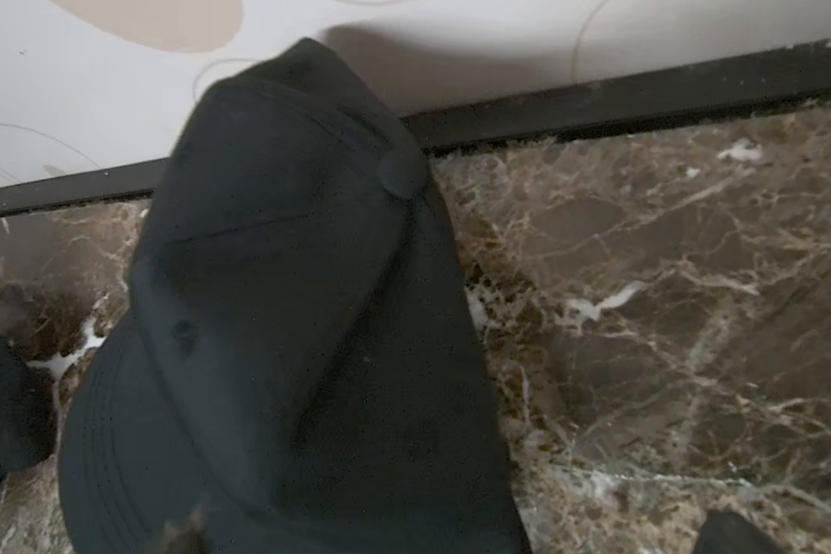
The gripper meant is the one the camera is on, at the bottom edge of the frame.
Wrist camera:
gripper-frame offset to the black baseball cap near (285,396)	Left 0.043 meters, up 0.000 meters, forward 0.036 meters
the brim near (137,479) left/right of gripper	Left
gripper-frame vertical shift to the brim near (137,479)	Down 0.089 meters
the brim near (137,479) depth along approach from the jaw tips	0.088 meters
